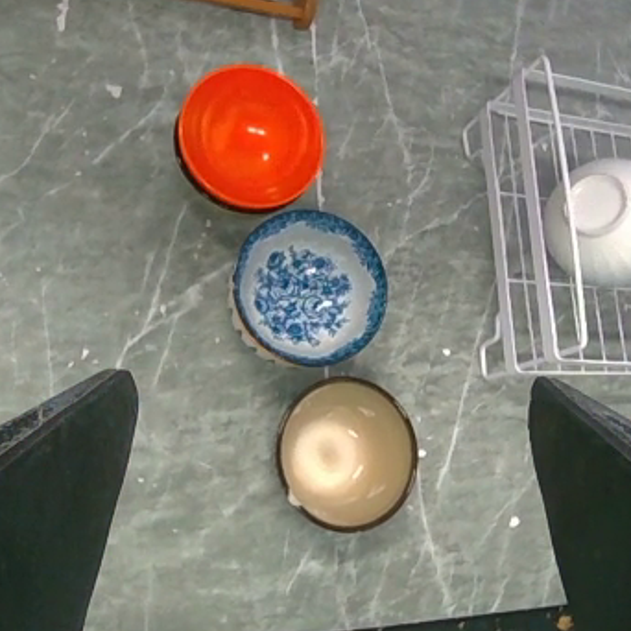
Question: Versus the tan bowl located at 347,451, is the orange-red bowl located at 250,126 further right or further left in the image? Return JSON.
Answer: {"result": "left"}

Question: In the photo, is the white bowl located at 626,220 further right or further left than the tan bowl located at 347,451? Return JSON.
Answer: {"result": "right"}

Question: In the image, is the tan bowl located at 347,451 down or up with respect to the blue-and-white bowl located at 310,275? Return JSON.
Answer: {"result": "down"}

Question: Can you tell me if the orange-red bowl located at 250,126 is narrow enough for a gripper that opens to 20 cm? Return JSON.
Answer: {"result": true}

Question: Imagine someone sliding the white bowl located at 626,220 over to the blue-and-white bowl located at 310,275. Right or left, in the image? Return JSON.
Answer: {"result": "left"}

